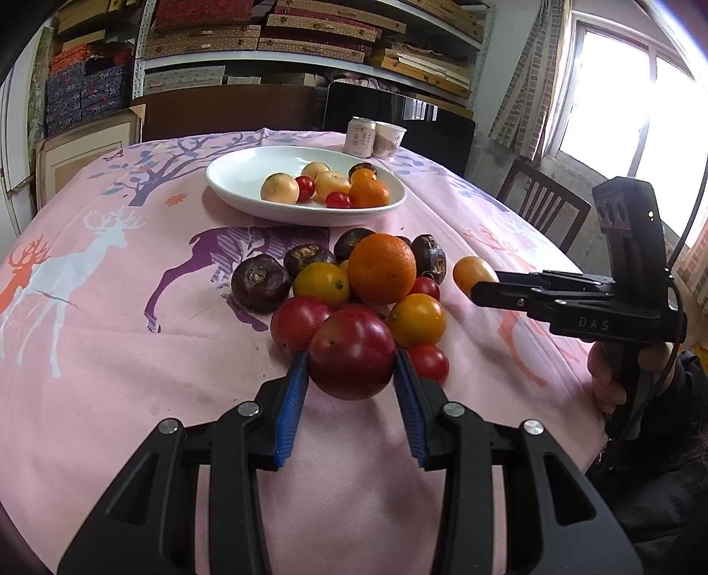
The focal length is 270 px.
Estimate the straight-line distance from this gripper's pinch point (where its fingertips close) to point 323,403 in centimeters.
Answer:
3.0

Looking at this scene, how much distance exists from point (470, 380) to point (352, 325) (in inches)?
3.99

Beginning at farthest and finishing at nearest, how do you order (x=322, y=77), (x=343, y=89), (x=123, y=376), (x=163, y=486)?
(x=322, y=77), (x=343, y=89), (x=123, y=376), (x=163, y=486)

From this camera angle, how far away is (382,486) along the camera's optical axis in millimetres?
104

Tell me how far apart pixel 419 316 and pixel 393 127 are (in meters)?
0.530

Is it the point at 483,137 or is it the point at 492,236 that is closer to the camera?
the point at 492,236

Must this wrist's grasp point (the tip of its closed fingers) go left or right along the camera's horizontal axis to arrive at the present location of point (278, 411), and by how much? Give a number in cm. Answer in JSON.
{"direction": "left", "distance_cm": 2.2}

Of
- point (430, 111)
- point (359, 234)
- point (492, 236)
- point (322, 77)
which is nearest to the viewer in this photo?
point (359, 234)

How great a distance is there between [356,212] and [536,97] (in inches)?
60.15

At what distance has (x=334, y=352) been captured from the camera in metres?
0.107

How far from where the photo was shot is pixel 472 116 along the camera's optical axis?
1397 mm

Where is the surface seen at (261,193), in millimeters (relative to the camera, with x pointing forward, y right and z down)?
(254, -90, -100)

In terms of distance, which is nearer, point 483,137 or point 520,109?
point 520,109

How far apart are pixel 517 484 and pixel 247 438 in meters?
0.076

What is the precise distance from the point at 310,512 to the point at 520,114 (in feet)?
5.769

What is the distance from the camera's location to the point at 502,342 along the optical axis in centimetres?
19.3

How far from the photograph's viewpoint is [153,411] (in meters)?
0.106

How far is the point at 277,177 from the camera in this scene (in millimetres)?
251

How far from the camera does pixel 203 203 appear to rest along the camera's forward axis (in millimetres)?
275

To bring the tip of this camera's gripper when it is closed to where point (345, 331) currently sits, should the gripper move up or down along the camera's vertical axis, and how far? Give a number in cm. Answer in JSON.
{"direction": "up", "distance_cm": 1.8}

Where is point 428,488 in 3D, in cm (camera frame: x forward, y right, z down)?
(10.3, 3.8, 9.7)

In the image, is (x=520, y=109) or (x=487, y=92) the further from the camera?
(x=487, y=92)

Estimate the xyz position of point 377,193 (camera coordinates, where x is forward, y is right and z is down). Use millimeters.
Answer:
(278, 29, -104)

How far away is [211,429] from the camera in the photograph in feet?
0.229

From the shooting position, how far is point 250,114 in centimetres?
99.4

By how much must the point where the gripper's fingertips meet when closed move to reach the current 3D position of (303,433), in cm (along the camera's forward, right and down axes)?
(-0.9, -2.3, 3.6)

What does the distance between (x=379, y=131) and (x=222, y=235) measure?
0.465 m
